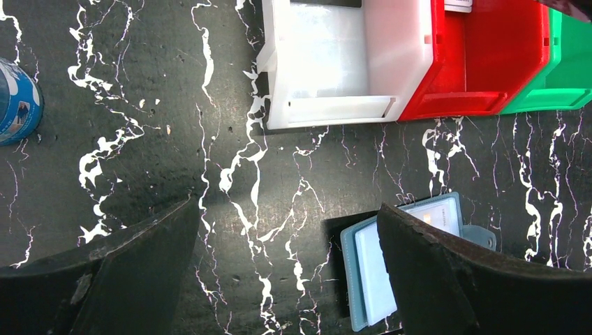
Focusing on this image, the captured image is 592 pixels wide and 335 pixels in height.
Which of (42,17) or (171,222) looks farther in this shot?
(42,17)

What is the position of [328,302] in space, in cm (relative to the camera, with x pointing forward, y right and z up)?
(30.2, 3.8, -13.3)

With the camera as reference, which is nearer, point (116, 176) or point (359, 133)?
point (116, 176)

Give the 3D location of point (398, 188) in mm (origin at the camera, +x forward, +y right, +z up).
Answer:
(316, 113, -19)

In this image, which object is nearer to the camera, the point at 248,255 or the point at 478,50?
the point at 248,255

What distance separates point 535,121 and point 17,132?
1.687ft

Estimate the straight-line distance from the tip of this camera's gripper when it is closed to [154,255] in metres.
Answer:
0.065

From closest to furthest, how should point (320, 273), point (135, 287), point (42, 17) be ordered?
1. point (135, 287)
2. point (42, 17)
3. point (320, 273)

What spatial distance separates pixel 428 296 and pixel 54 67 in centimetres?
28.3

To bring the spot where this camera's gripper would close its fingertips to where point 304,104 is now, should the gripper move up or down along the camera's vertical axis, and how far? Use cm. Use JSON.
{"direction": "up", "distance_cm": 6.8}

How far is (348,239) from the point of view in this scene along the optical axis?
0.276 metres

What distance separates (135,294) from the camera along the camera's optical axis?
90 millimetres

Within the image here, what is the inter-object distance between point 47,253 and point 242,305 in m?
0.163

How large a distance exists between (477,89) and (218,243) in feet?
1.011

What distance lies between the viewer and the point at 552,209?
15.07 inches

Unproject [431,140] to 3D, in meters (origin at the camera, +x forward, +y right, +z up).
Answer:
(0.324, 0.151, 0.032)

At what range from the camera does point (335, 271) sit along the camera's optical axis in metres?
0.302

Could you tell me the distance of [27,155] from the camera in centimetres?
22.4

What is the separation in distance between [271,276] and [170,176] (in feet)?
0.422

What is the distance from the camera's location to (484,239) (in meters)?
0.308

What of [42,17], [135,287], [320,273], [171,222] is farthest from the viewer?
[320,273]

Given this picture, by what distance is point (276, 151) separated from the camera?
0.277 meters

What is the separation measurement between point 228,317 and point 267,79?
0.219m

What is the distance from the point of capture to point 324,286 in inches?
11.78

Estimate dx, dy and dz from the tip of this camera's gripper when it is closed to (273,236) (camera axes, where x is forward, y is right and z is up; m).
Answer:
(0.132, -0.014, -0.044)

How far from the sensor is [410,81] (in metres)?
0.241

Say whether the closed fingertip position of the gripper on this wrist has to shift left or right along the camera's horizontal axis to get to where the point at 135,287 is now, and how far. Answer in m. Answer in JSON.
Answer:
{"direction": "left", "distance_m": 0.044}
